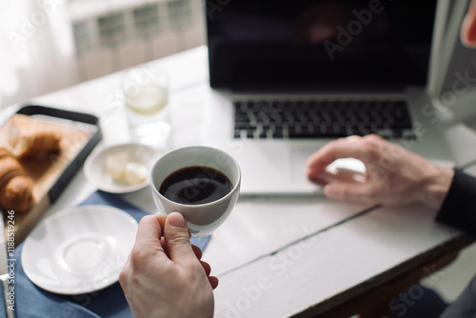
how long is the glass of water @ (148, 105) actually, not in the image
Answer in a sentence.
I make the glass of water @ (148, 105) about 4.6 in.
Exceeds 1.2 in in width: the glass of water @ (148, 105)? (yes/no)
Yes
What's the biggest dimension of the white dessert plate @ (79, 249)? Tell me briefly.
Best guess, 5.7 in.
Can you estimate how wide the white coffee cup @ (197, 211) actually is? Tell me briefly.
About 3.7 in, judging by the image.
